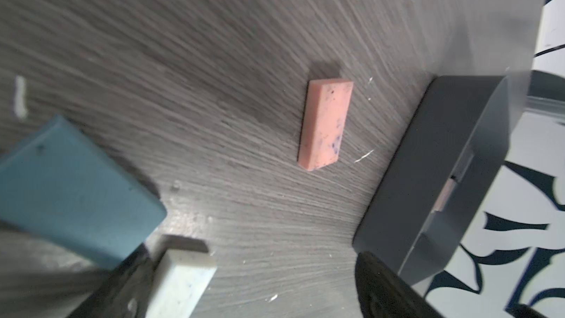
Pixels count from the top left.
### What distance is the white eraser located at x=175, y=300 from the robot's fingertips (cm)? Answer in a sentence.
The gap between the jaw tips and the white eraser located at x=175, y=300 is about 3.6 centimeters.

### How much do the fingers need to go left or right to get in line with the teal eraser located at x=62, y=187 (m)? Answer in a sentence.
Measured sideways from the fingers, the position of the teal eraser located at x=62, y=187 is 0.050 meters to the left.

